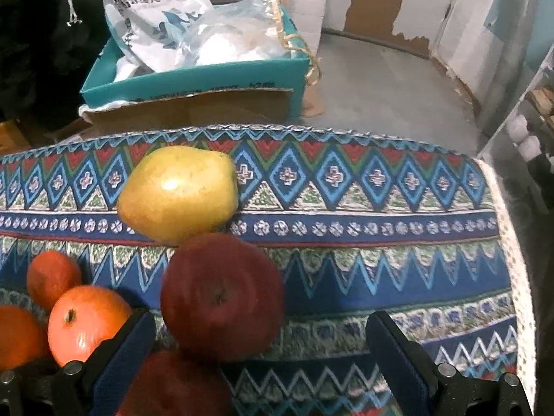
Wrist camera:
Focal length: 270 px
Input: open gripper how much for the red apple, in meters? Roughly is fine.
Output: 0.06 meters.
Input: What is the direct line distance between the red apple near column 223, row 298 and the teal box near column 195, row 78?
[a] 0.32 meters
[b] 0.60 meters
[c] 2.10 meters
[d] 1.13 meters
Output: a
Input: Checking: how far is the red apple from my camera right now?
[a] 0.12 meters
[b] 0.26 meters
Output: a
Input: From this vantage point, how far off is the teal box?
[a] 0.31 meters
[b] 0.68 meters
Output: a
